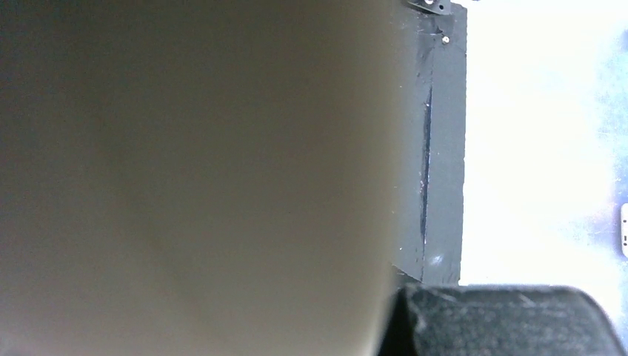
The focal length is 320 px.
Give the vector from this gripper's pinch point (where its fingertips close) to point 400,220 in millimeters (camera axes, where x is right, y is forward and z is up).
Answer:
(88, 199, -27)

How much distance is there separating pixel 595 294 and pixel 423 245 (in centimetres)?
33.8

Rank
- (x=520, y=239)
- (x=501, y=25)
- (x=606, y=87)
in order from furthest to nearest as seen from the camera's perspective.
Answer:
(x=606, y=87)
(x=501, y=25)
(x=520, y=239)

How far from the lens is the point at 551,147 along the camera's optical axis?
17.49 inches

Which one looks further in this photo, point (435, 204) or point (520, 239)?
point (520, 239)

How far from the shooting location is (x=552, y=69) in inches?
18.27

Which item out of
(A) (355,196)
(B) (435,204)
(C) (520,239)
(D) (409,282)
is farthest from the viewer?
(C) (520,239)

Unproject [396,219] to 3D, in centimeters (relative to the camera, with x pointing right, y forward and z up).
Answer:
(8.4, 34.7, -4.4)

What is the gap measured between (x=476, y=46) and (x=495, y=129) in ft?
0.365

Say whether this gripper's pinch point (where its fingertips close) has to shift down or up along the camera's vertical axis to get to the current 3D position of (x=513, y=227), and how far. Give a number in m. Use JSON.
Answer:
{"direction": "down", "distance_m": 0.043}

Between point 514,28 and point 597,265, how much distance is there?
358mm

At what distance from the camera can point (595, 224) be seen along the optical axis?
18.14 inches

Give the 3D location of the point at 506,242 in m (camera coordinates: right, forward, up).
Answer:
(0.233, 0.396, -0.080)

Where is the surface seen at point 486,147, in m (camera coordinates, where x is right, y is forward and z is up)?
(0.212, 0.402, 0.039)

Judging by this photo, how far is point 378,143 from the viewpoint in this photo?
1.163 ft

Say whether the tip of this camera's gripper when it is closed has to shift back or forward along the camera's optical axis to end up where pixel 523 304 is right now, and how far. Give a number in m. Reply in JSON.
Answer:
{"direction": "back", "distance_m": 0.117}

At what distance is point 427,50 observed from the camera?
384 millimetres

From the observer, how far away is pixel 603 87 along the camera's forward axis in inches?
19.84

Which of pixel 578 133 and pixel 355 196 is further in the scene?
pixel 578 133

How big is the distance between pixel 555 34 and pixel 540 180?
230 mm

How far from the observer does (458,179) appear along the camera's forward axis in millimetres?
379

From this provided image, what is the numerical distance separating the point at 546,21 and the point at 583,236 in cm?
31.9

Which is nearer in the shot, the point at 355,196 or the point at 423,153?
the point at 355,196

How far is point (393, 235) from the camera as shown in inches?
13.50

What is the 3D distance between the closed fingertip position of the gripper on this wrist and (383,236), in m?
0.205

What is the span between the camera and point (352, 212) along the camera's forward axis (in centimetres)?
33.8

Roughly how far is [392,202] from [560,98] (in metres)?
0.328
